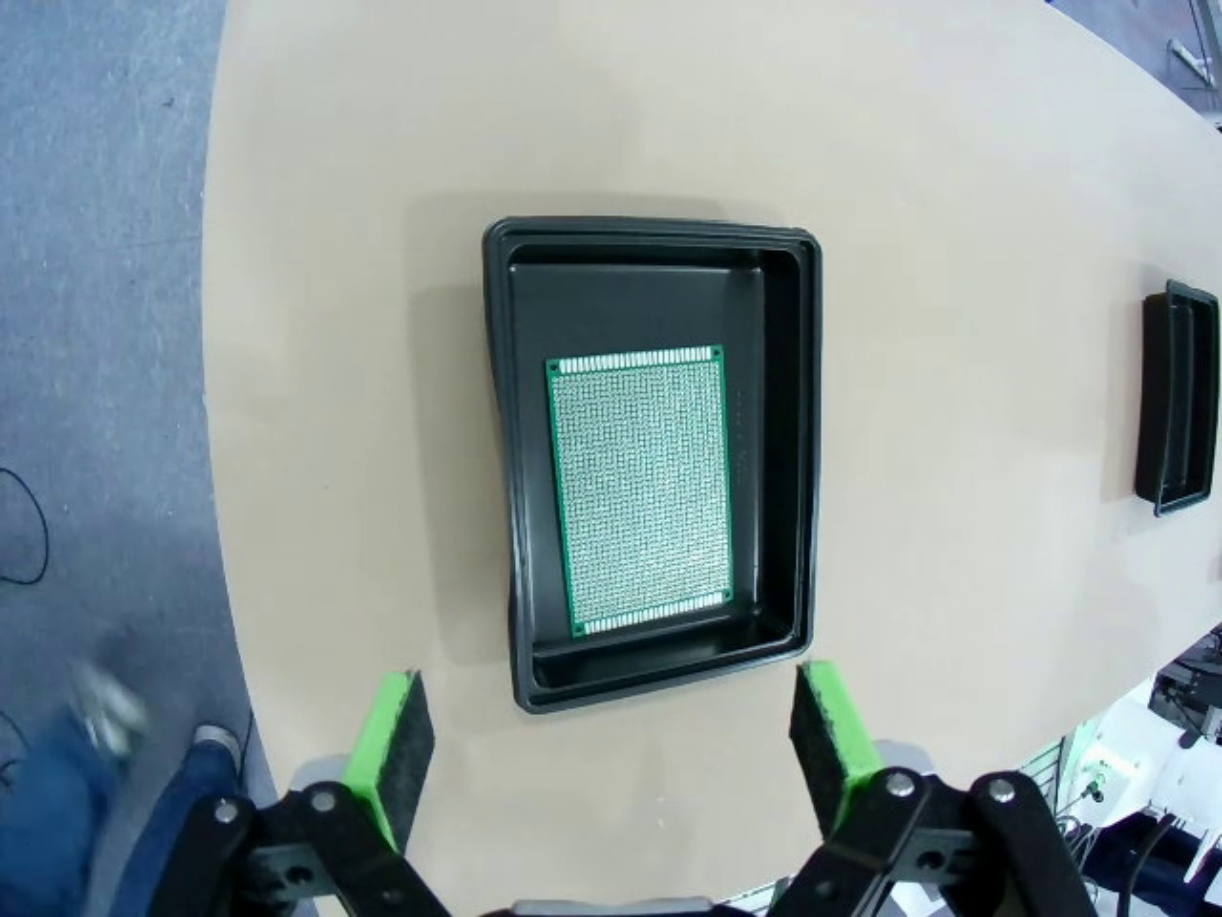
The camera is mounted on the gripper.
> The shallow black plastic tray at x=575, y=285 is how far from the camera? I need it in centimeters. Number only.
27.0
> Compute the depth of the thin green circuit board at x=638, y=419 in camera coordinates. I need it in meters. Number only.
0.288
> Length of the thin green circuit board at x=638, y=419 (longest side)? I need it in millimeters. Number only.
119
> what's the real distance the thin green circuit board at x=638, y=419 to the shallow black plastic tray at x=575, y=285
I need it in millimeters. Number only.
61
